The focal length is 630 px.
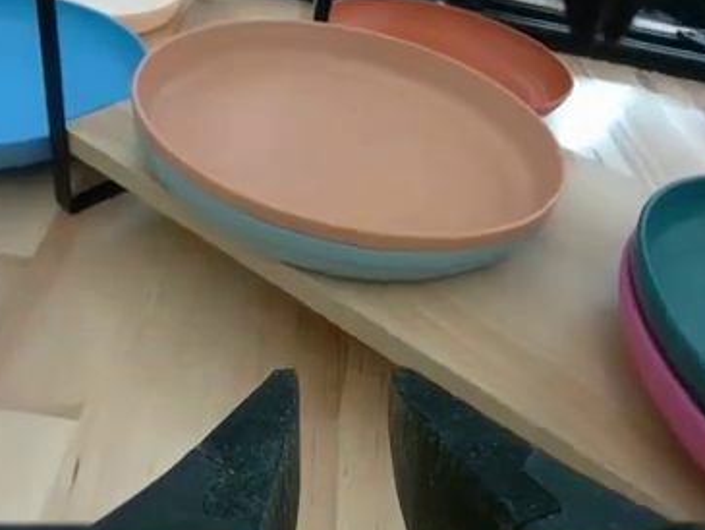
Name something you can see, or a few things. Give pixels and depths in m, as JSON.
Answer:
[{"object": "terracotta plate", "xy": [344, 126], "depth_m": 0.304}, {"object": "shelf", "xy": [489, 347], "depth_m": 0.214}]

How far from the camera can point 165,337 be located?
241 millimetres

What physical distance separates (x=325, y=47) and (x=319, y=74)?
0.019m

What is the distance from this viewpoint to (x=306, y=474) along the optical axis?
21.0 centimetres

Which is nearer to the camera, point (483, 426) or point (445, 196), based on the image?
point (483, 426)

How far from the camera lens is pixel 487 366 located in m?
0.207

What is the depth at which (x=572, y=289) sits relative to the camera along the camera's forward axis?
0.250 m

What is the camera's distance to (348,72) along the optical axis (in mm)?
340

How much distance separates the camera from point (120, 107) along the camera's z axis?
0.930ft

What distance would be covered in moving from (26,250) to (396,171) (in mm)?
166

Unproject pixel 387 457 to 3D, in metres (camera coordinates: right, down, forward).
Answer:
(0.012, 0.069, 0.223)

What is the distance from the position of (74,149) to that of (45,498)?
150 millimetres

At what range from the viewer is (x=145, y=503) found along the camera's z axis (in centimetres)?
5.9

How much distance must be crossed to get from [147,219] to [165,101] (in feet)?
0.190

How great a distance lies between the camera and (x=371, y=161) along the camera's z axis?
0.941 feet

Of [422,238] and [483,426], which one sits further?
[422,238]

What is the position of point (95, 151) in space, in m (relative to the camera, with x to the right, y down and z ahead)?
(-0.108, -0.048, 0.256)

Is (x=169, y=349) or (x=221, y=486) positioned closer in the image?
(x=221, y=486)
